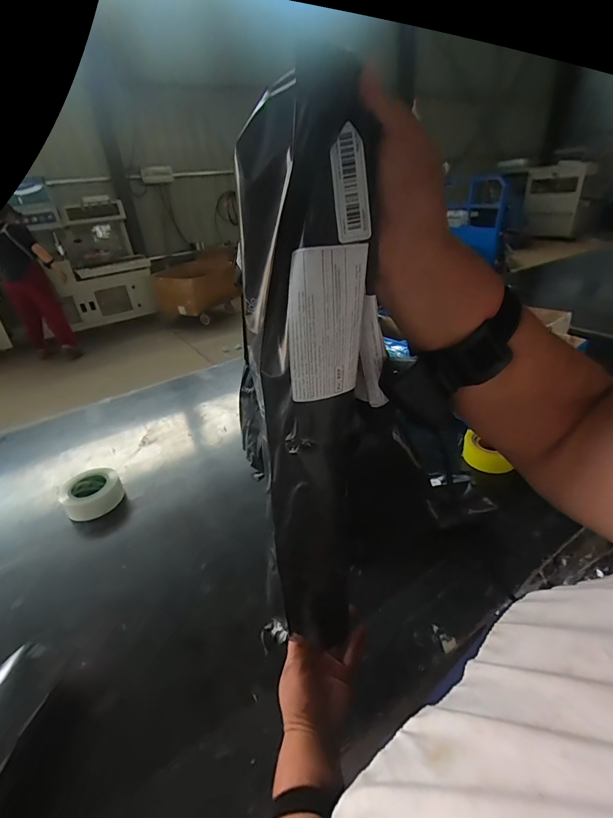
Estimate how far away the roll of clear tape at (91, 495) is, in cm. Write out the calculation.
Opposite edges: (63, 509), (120, 479)
True size ≈ 14.8 cm
Size in pixels = √((120 - 63)² + (509 - 479)²) = 64 px
Focal length ≈ 380 px
Distance = focal length × true size / size in pixels = 380 × 14.8 / 64 = 87.9 cm
